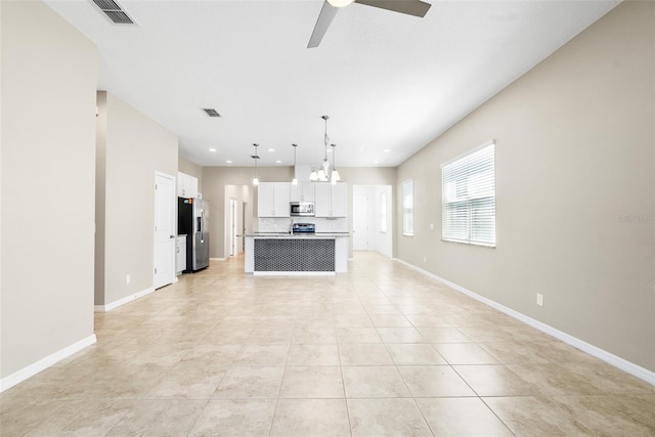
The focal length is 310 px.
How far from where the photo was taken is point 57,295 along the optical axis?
2.57 m

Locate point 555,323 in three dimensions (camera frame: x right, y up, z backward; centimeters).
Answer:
(230, -106, -312)

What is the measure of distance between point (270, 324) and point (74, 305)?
1823mm

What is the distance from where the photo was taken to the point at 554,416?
1844 millimetres

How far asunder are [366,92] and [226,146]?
4.01 meters

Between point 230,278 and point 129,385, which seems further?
point 230,278

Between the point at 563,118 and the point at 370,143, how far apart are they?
3.89 metres

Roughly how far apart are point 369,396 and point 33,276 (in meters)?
2.64

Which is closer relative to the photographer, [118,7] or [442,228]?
[118,7]

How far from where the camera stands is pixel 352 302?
4469mm

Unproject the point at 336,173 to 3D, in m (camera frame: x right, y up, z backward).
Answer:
(0.16, 0.82, -5.61)

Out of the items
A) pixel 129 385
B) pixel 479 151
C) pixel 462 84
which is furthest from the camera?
pixel 479 151

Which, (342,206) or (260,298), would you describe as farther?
(342,206)

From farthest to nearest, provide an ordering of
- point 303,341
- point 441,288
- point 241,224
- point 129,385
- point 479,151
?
point 241,224
point 441,288
point 479,151
point 303,341
point 129,385

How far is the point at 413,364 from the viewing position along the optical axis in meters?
2.51

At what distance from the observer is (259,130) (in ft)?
18.6

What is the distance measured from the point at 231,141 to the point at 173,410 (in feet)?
18.0

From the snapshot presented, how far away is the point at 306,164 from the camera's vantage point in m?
8.70

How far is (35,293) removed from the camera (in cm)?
236

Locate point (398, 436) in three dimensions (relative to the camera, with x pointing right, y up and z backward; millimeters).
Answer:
(383, -1173, -1661)

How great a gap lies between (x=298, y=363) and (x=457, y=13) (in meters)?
3.13

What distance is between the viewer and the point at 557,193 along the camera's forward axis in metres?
3.09

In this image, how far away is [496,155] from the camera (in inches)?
162
